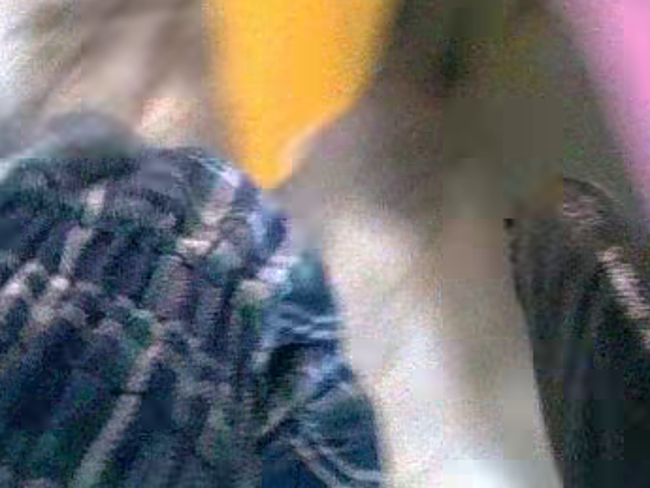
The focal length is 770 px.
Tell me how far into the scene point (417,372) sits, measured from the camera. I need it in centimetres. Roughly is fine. About 87 cm.
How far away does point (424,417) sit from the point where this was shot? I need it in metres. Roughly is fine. About 0.85 m.
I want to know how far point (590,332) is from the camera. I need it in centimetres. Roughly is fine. About 7 cm.
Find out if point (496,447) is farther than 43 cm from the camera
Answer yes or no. Yes.
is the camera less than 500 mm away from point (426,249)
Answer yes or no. No.
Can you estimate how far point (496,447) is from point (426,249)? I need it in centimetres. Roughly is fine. About 25 cm.
